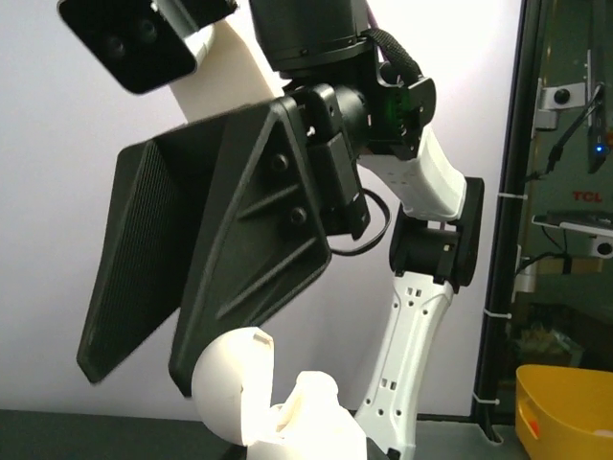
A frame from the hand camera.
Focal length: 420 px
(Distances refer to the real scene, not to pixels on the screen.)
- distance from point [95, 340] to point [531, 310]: 306.3cm
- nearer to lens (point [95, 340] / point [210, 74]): Point [95, 340]
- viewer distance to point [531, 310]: 273.3cm
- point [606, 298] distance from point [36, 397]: 308.0cm
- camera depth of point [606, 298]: 265.1cm
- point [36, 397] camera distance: 76.1cm
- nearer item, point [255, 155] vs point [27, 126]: Point [255, 155]
